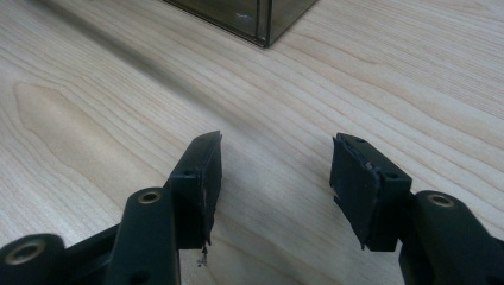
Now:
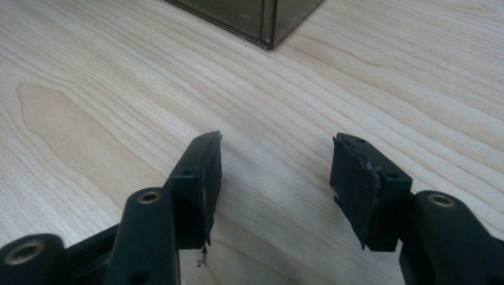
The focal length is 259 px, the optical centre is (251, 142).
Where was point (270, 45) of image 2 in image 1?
[265, 43]
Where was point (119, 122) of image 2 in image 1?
[116, 121]
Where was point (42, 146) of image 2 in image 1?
[38, 145]
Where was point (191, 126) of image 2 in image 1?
[188, 124]
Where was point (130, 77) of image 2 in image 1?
[126, 76]
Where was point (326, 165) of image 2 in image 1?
[323, 163]
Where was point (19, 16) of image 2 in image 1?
[15, 15]
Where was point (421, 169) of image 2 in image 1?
[415, 164]
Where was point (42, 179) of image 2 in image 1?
[39, 177]
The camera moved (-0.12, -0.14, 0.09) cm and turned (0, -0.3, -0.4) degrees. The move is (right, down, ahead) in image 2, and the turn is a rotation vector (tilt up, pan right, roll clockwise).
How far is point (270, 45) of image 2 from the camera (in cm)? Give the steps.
In image 1: (265, 43)
Lens distortion: small
Without the rotation = (265, 43) rotated by (0, 0.3, 0.4) degrees = (267, 43)
Parallax in x = 267 - 270 = -3 px, too small to triangulate
Estimated depth ≈ 14.6 cm
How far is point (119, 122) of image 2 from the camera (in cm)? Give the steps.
In image 1: (116, 121)
Lens distortion: small
Without the rotation = (116, 121) rotated by (0, 0.3, 0.4) degrees = (118, 120)
Parallax in y = 120 - 122 = -2 px, too small to triangulate
Estimated depth ≈ 12.4 cm
